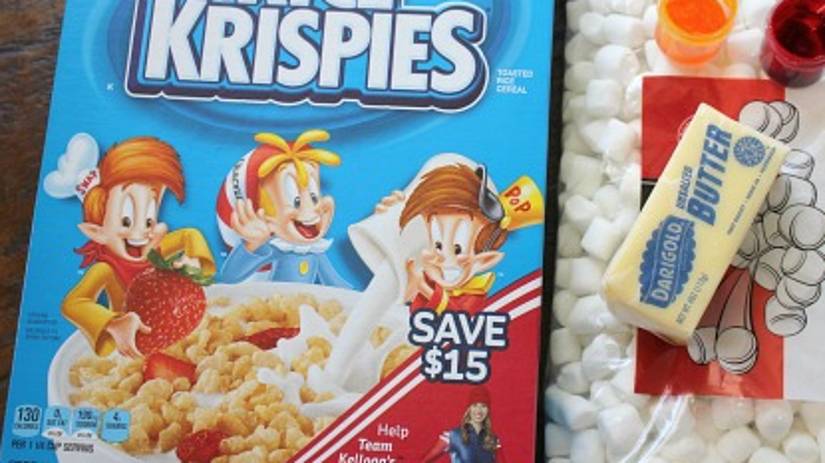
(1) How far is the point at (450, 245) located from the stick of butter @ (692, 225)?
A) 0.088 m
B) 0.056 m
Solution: A
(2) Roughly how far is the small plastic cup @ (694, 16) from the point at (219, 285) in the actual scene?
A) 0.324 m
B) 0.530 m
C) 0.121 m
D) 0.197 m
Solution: D
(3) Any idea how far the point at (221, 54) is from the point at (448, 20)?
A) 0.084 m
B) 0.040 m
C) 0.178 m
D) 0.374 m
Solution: A
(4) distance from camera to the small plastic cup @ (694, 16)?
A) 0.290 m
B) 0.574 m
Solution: B
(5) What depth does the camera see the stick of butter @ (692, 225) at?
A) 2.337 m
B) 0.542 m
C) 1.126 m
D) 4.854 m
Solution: B
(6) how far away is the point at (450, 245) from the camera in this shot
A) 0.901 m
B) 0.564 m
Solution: B
